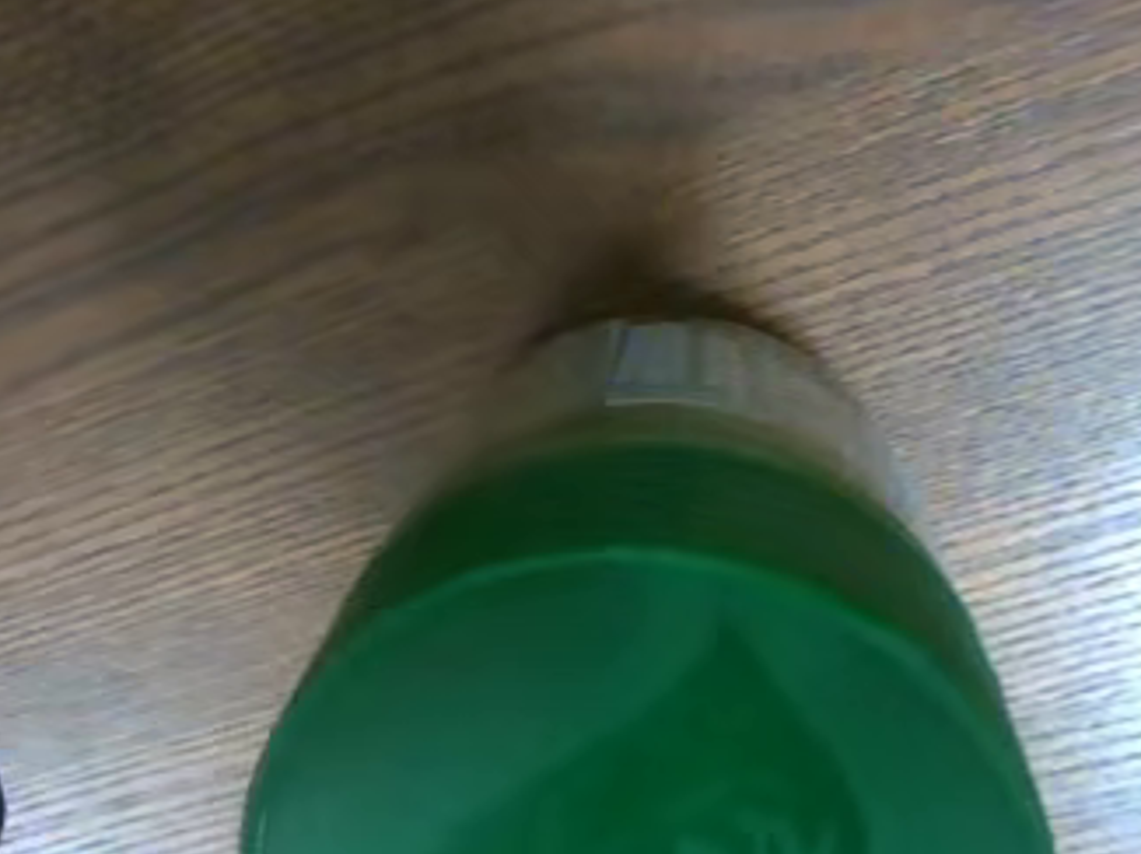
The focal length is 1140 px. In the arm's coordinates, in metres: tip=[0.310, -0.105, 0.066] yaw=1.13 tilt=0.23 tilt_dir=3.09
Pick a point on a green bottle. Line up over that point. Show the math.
Green bottle: at (642, 761)
Going straight down, the gripper lands at: (592, 756)
Error right in the image ≈ 0.005 m
Error up in the image ≈ 0.005 m
Image right, in the arm's axes = (cos(yaw), sin(yaw)) = (cos(1.13), sin(1.13)) = (0.427, 0.904)
Image up, in the arm's axes = (-sin(yaw), cos(yaw)) = (-0.904, 0.427)
Move = error right · image right + error up · image up = 0.005 · (0.427, 0.904) + 0.005 · (-0.904, 0.427) = (-0.002, 0.007) m
Target = tip + move = (0.310, -0.105) + (-0.002, 0.007) = (0.308, -0.098) m
Length of the move = √((-0.002)² + 0.007²) = 0.007 m
Already lined up (within 0.02 m)? 0.007 < 0.02, so yes
